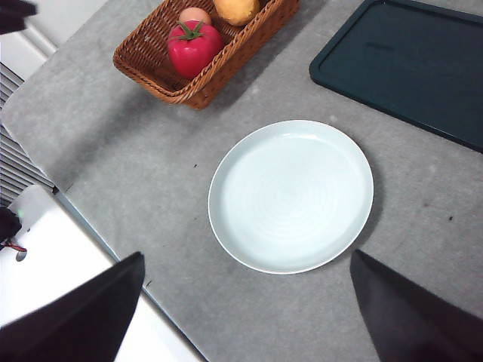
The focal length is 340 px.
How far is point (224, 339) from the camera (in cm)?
34.6
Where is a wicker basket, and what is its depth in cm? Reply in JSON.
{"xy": [226, 56], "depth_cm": 44.3}
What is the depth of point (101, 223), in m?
0.469
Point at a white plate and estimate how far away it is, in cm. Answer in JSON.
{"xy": [290, 196], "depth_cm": 38.8}
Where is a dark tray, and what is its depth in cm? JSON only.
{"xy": [411, 65], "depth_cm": 41.1}
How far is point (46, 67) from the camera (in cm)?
70.8
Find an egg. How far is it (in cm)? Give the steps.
Pixel: (195, 15)
Edge pixels: (180, 14), (210, 16)
Apparent size = sqrt((210 - 180)^2 + (16 - 14)^2) = 30 px
Real size: about 4.7 cm
Distance from the camera = focal length * real size / apparent size = 340 * 4.7 / 30 = 53.3 cm
